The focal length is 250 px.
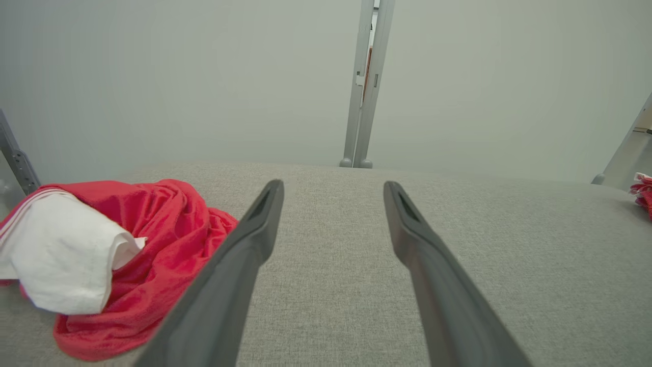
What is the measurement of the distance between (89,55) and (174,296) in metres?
0.760

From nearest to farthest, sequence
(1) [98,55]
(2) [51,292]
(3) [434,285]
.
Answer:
(3) [434,285] → (2) [51,292] → (1) [98,55]

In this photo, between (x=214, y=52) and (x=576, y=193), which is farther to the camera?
(x=214, y=52)

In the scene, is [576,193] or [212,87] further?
[212,87]

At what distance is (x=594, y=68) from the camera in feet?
2.331

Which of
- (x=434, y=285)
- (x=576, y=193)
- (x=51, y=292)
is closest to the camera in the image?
(x=434, y=285)

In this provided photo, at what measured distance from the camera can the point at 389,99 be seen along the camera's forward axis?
0.723m

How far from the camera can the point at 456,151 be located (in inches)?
32.05

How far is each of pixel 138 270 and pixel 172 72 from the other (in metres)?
0.622

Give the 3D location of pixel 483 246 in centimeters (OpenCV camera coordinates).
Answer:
(19.0, 8.6, 29.4)

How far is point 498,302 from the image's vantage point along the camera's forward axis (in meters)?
0.231

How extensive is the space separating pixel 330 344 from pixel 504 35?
844 mm

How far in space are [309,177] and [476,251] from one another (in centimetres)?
25.5

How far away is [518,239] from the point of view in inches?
12.12

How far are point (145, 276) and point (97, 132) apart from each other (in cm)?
74.8

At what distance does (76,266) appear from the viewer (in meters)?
0.165

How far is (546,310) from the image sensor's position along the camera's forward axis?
0.741 feet

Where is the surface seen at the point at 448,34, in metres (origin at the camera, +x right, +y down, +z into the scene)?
(0.327, -0.372, 0.650)

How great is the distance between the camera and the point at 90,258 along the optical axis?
6.50 inches

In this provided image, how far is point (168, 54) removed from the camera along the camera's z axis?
0.627 metres

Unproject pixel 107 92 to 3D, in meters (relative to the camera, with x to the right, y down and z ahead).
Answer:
(-0.590, -0.223, 0.655)

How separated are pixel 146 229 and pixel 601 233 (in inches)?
22.62

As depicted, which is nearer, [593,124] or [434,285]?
[434,285]
